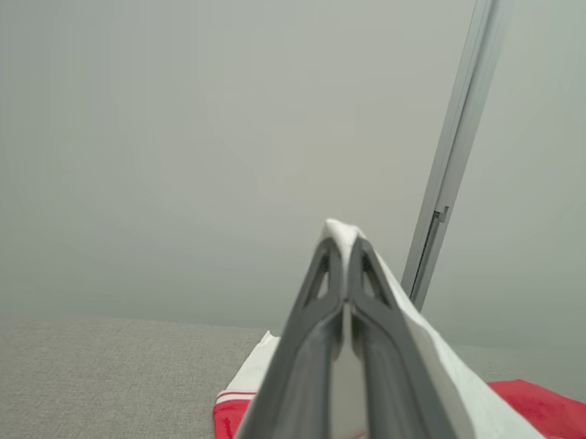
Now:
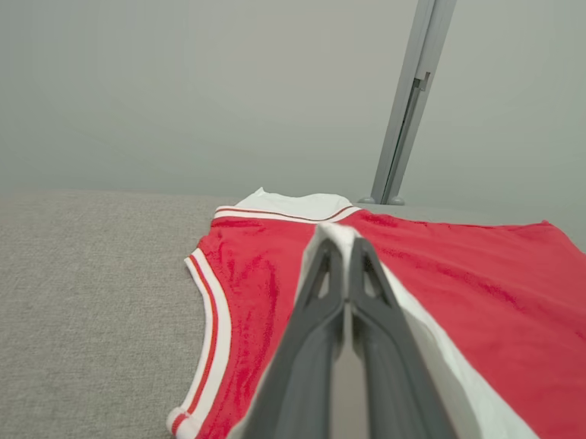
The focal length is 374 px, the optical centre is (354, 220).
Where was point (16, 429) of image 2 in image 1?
out of view
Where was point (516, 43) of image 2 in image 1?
[529, 182]
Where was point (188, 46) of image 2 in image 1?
[233, 184]
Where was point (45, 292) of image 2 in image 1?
out of view
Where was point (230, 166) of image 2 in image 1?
[259, 287]
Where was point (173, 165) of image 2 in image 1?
[207, 284]
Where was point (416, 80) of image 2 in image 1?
[436, 213]
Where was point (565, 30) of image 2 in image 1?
[576, 170]
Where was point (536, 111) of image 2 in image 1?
[554, 241]
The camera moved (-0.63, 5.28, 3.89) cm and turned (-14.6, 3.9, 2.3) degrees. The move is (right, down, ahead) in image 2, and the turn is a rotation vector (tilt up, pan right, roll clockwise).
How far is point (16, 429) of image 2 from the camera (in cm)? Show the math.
Same point in image 1: out of view, so can't triangulate
Estimated depth: about 16.8 cm
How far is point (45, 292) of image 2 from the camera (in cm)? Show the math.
Same point in image 1: out of view, so can't triangulate
Estimated depth: about 24.5 cm
